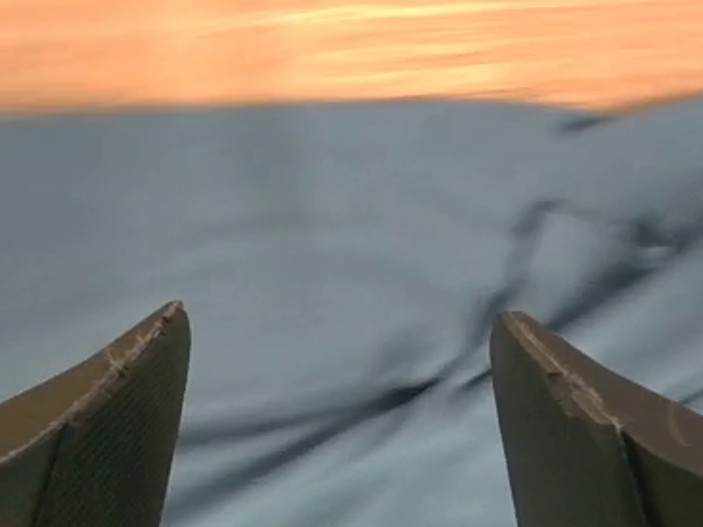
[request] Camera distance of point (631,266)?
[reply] 34.9 cm
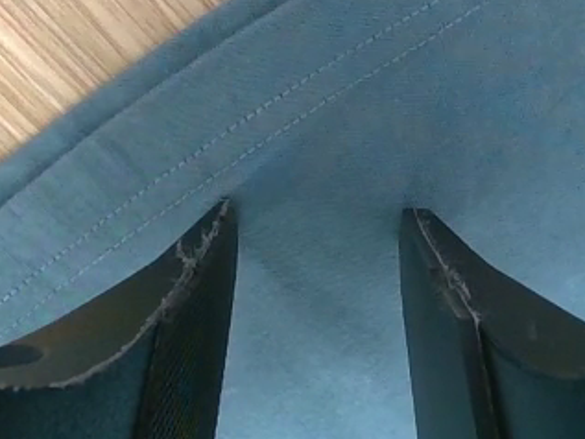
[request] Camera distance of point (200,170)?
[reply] 14.7 cm
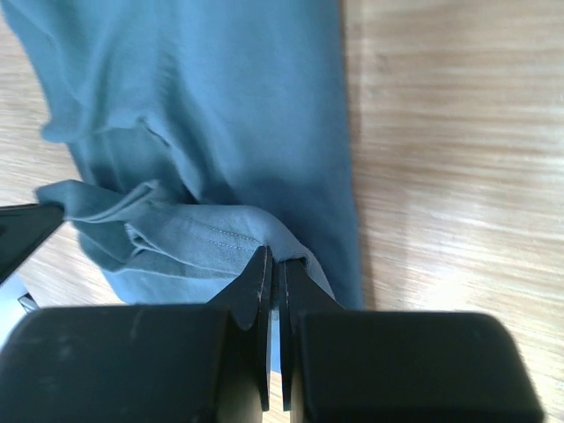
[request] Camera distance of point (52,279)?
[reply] 50.2 cm
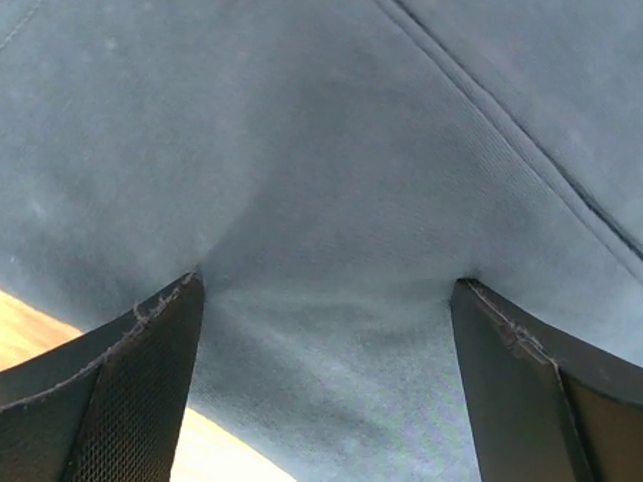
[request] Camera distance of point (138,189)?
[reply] 14.3 cm
